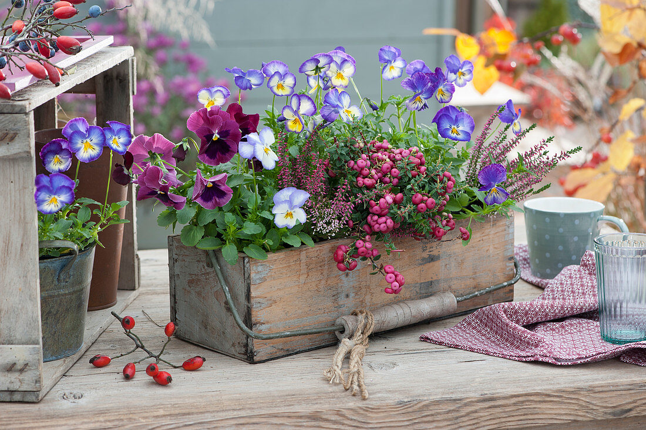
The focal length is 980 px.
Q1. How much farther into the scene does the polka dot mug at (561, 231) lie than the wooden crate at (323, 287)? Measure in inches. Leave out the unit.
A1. 7.4

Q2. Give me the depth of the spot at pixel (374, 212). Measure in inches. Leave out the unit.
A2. 39.7

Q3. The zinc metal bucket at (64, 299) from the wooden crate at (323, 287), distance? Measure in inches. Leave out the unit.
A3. 10.5

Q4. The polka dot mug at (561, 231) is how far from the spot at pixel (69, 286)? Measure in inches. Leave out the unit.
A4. 23.9

